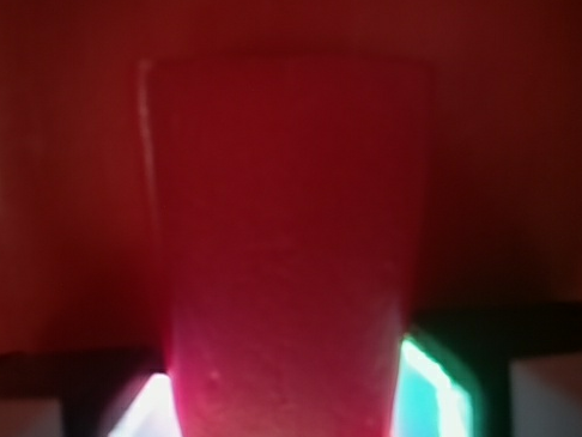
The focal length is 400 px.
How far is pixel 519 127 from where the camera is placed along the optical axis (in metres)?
0.07

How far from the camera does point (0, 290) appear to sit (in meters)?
0.07

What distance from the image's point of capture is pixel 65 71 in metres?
0.06

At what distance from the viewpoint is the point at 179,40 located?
0.06 metres

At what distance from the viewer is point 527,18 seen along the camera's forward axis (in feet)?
0.21

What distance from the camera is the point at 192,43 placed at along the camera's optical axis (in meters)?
0.06

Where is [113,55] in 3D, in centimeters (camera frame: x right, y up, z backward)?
(-2.7, 2.5, -5.9)

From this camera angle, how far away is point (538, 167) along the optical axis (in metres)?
0.07

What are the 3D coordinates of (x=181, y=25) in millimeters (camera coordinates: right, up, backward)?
(-17, 29, -60)

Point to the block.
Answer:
[292, 238]

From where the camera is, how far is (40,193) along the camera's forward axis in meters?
0.06
